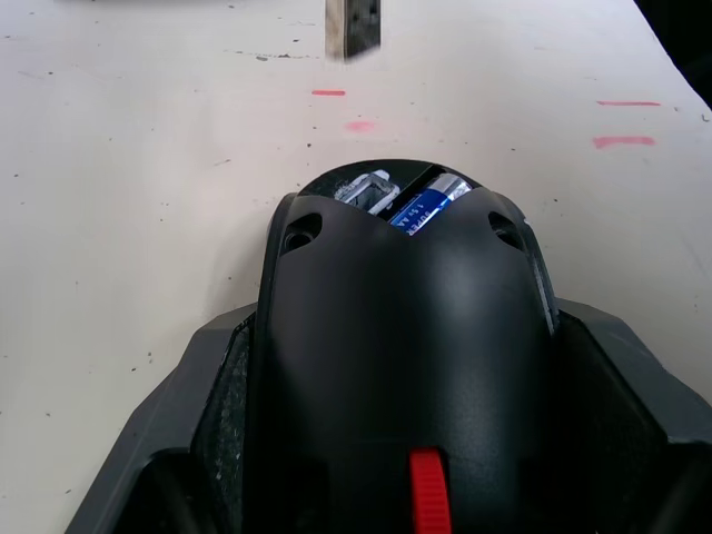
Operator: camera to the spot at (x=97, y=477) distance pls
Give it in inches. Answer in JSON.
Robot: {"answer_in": 2.2}
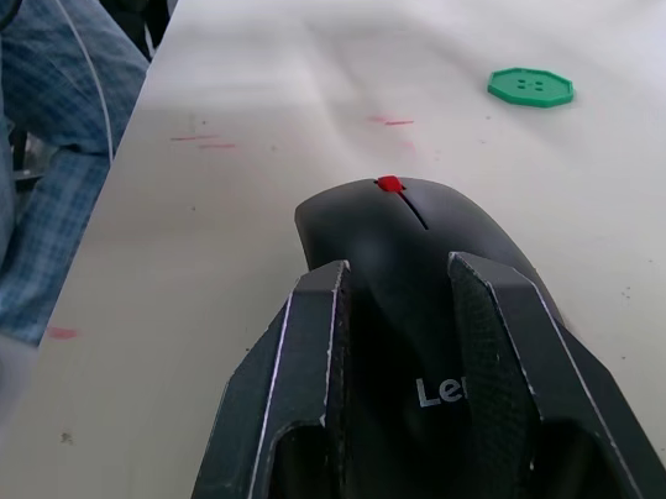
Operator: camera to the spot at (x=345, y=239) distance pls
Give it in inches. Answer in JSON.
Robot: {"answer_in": 5.0}
